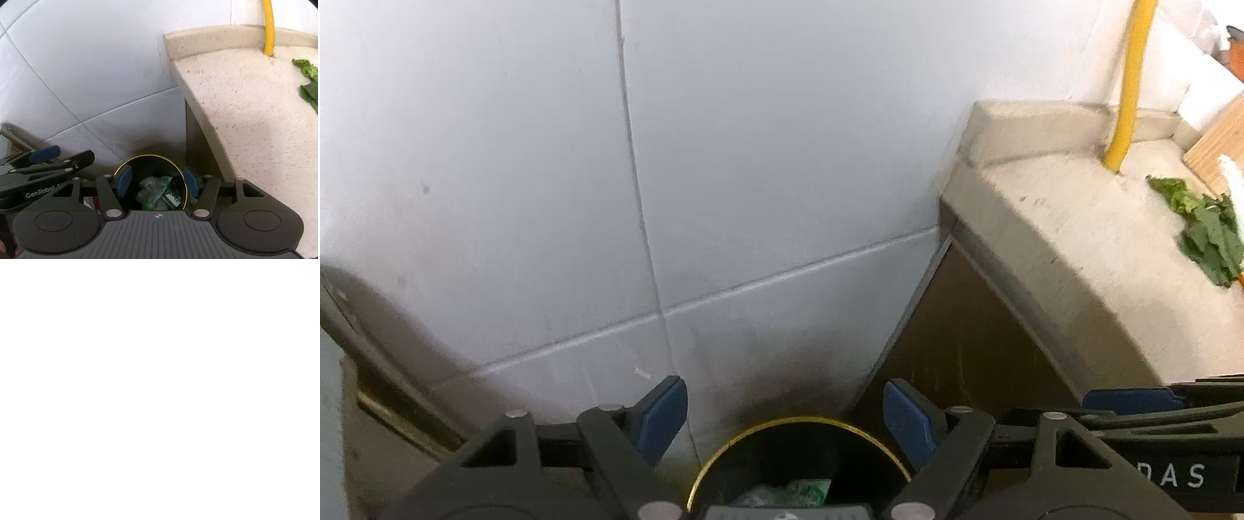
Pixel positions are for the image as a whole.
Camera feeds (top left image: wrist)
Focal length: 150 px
Depth to the speckled counter at x=248, y=110, please. Reply in plain English.
Answer: Along the camera's viewing axis, the speckled counter at x=248, y=110 is 152mm out.
Which of the white tiled wall at x=79, y=70 and the trash at x=157, y=191 is the camera farther from? Reply in plain English.
Answer: Ranking the white tiled wall at x=79, y=70 and the trash at x=157, y=191 by depth, the farther comes out as the trash.
Is the point at x=87, y=51 farther from the camera than the bin at x=151, y=179, or is it the other way around? Reply in plain English.
Answer: When the point at x=87, y=51 and the bin at x=151, y=179 are compared by camera distance, the farther is the bin at x=151, y=179.
